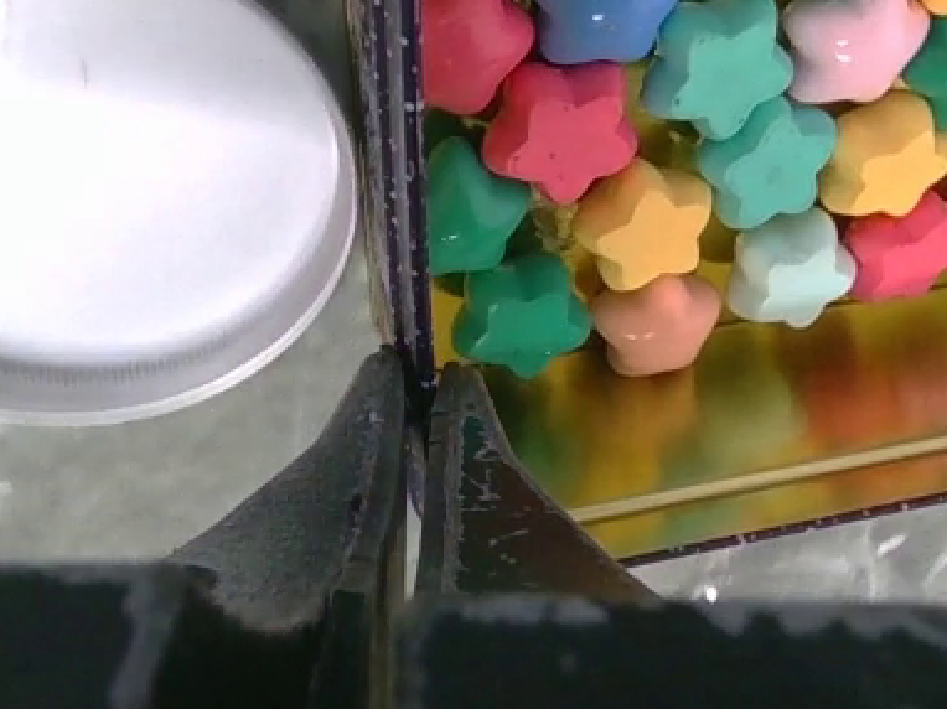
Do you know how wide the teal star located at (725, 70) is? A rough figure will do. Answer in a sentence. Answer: Measured across, the teal star located at (725, 70) comes to 22 millimetres.
